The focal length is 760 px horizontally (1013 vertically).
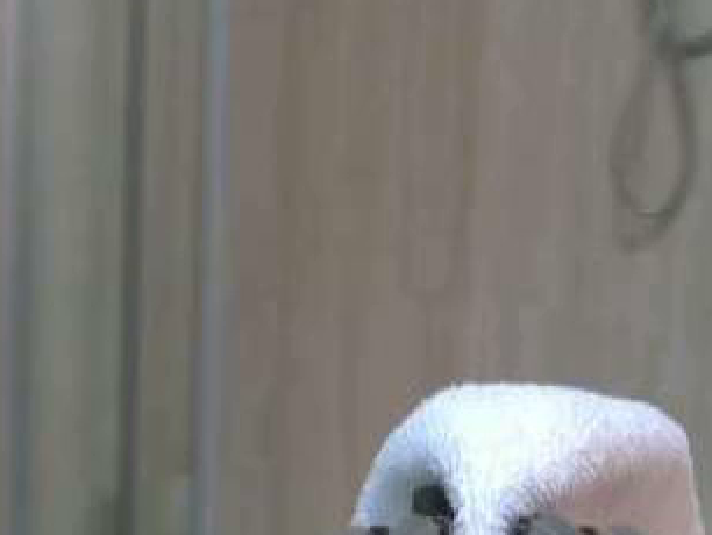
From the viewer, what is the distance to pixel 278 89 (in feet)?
3.845

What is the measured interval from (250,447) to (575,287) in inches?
21.04

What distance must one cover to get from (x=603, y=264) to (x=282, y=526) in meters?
0.598

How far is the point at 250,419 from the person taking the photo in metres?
1.189

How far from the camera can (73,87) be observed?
91.7 centimetres

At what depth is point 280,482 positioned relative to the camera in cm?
123.3

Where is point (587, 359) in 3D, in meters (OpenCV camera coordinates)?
(0.348, 0.102, 1.100)

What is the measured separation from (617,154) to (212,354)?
628 mm

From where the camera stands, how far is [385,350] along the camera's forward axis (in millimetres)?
1330

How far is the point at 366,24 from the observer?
4.109 ft

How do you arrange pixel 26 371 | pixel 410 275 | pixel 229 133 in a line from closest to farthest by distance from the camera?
pixel 26 371, pixel 229 133, pixel 410 275

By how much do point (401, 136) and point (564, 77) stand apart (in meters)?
0.304

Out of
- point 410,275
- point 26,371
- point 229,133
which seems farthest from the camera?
point 410,275

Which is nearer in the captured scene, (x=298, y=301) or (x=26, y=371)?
(x=26, y=371)

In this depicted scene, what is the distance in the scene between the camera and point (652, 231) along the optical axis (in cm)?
101.4

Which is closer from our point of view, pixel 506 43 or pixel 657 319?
pixel 657 319

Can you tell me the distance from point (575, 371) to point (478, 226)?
264 mm

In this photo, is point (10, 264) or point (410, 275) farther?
point (410, 275)

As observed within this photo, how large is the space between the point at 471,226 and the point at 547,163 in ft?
0.586

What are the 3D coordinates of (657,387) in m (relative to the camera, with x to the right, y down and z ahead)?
(0.418, 0.124, 1.007)

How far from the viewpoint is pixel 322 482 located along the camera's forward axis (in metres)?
1.277

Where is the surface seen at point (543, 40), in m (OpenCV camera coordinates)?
(0.296, -0.268, 1.158)

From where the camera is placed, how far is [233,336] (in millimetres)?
1161
